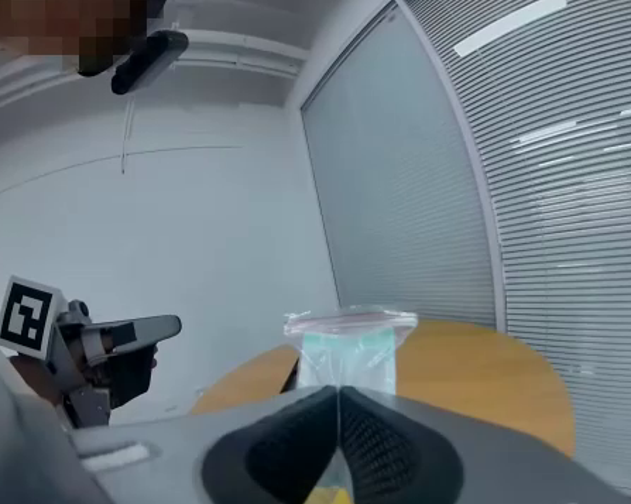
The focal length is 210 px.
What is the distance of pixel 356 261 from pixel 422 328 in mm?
648

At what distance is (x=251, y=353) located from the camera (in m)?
1.374

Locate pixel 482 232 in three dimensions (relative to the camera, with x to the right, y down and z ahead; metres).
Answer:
(0.619, -0.093, 0.668)

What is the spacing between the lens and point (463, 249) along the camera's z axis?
0.739 meters

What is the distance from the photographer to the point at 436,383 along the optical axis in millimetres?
403

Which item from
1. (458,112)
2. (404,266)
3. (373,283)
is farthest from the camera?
(373,283)

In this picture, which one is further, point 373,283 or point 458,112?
point 373,283

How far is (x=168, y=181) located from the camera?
140.6 centimetres

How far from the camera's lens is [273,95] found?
188.7cm

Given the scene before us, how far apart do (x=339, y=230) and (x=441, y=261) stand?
75.8 cm

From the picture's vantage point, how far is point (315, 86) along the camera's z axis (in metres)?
1.446

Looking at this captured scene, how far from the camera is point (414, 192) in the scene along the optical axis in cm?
91.7

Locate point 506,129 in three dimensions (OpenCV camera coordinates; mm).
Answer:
(637, -457, 534)

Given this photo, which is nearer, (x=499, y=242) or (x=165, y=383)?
(x=499, y=242)

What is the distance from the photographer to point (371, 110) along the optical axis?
1.067 m

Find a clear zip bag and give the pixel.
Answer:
(349,349)

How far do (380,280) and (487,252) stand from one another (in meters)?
0.612

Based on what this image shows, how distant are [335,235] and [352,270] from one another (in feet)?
0.948
